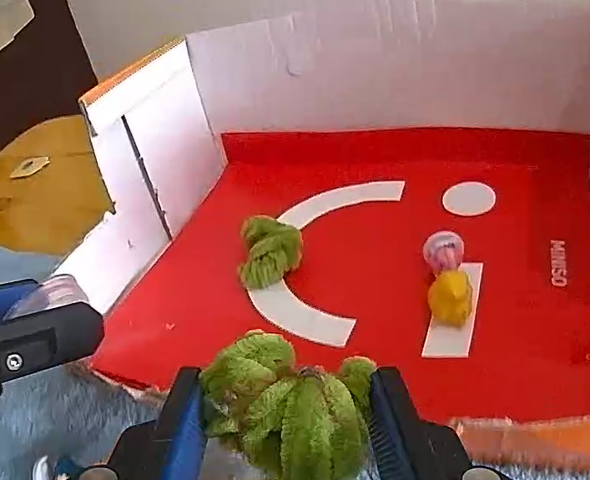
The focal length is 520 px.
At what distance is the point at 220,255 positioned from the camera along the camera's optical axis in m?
0.305

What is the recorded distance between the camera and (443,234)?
24.8 centimetres

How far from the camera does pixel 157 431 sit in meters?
0.089

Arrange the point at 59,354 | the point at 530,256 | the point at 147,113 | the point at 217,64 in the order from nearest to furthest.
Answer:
the point at 59,354, the point at 530,256, the point at 147,113, the point at 217,64

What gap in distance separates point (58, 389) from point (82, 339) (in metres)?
0.116

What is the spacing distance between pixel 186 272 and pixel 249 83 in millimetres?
138

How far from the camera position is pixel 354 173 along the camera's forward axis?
0.345m

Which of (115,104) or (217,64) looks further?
(217,64)

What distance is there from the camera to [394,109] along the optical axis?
31.9cm

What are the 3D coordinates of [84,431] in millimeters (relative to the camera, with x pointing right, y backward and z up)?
(-102, -224, -93)

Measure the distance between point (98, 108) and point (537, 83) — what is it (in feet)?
0.825

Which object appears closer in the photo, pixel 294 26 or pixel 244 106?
pixel 294 26

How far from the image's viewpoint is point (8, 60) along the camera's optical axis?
130.3cm

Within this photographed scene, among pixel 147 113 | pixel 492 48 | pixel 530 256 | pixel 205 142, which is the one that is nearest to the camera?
pixel 530 256

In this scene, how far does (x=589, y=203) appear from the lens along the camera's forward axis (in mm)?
266

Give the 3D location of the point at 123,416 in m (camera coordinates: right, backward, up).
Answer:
(-0.082, -0.228, -0.085)

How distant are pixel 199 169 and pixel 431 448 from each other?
0.305 m

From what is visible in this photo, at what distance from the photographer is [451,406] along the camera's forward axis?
0.188m

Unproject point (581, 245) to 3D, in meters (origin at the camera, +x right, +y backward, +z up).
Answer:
(0.151, -0.242, -0.002)

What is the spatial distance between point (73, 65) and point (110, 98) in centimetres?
153.7

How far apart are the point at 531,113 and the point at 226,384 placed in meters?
0.259

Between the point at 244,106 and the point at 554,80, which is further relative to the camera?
the point at 244,106

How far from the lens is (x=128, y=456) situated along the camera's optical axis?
0.270ft
